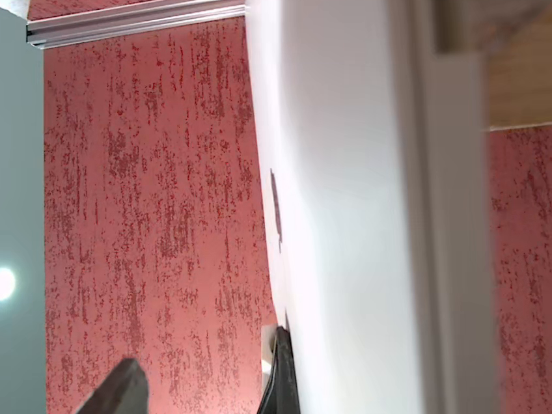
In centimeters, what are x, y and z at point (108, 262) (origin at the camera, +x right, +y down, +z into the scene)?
(-26.7, 7.6, 71.6)

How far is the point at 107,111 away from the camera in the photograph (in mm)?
714

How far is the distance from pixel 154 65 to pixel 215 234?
278mm

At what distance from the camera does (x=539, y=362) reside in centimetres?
60.0

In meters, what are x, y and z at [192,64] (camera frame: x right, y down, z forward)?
(-0.137, -0.219, 0.692)

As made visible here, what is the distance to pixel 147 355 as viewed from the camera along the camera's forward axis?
2.323 feet

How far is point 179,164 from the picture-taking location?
2.287 ft

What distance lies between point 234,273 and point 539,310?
1.366 feet

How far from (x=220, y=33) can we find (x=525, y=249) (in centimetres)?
53.4

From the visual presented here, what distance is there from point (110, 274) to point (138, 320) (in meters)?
0.081

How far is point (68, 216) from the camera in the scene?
72.4 cm

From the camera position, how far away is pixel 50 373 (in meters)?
0.729

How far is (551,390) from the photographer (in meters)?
0.599

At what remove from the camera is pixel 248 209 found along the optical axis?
67.9 cm

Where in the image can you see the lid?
(332,156)
